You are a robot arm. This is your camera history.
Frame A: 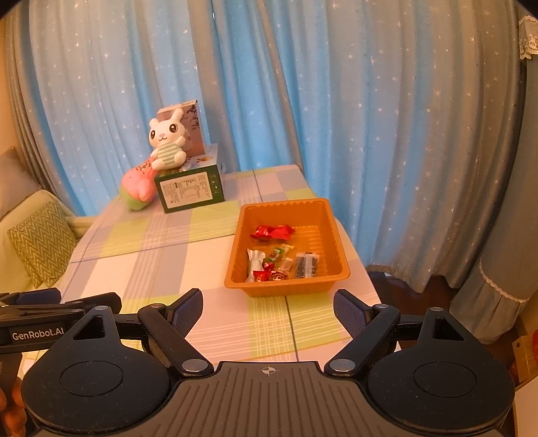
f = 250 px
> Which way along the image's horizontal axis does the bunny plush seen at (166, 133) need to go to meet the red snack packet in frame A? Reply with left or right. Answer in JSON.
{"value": "right"}
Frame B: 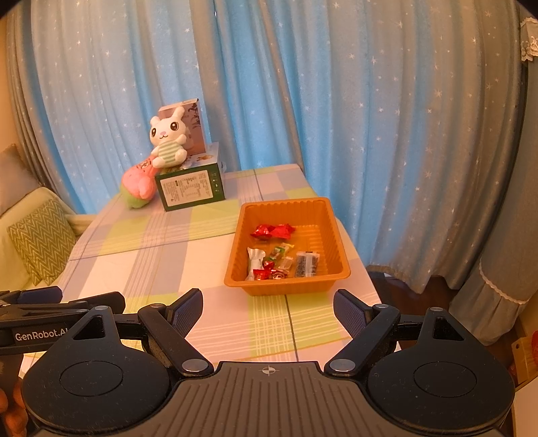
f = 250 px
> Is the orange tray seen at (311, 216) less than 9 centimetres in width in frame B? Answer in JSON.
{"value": false}
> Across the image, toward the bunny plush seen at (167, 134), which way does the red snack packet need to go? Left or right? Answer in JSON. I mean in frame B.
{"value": "left"}
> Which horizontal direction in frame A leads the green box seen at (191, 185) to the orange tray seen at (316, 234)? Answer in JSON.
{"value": "right"}
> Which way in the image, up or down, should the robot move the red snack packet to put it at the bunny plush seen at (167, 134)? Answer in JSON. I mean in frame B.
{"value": "up"}
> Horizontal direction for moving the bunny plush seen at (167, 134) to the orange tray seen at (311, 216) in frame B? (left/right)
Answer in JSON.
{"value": "right"}
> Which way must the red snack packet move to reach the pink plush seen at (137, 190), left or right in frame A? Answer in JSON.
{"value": "left"}
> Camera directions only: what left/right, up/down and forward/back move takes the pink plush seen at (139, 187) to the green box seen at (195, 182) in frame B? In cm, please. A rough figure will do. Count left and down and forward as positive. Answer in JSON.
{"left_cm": -21, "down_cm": 0, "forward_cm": -2}
